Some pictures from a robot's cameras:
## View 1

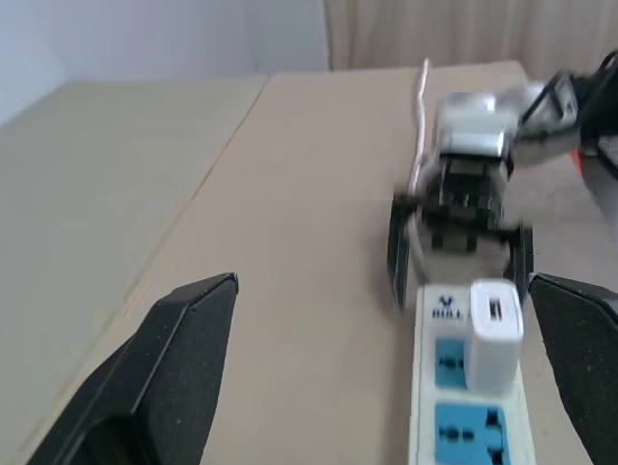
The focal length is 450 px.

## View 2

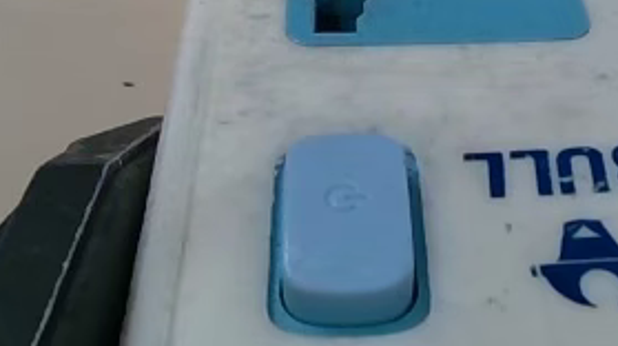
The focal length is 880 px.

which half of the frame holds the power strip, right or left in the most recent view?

right

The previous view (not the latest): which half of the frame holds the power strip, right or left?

right

